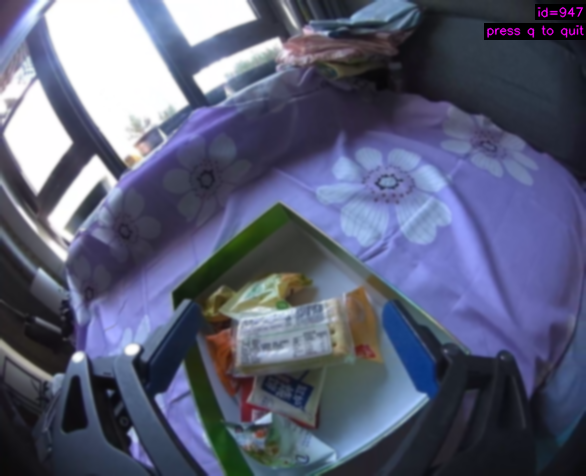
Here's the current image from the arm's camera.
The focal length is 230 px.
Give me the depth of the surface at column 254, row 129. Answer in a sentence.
Its depth is about 51.1 cm.

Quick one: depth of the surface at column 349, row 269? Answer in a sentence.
It's 22.8 cm away.

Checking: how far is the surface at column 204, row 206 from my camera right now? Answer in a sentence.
Its depth is about 53.6 cm.

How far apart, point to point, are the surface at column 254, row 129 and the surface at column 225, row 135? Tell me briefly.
Close to 7.9 cm.

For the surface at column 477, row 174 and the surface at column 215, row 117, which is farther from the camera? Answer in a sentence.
That's the surface at column 215, row 117.

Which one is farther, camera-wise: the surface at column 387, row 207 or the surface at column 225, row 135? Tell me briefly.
The surface at column 225, row 135, I'd say.

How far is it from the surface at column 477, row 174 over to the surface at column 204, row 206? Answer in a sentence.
It comes to 60.2 cm.

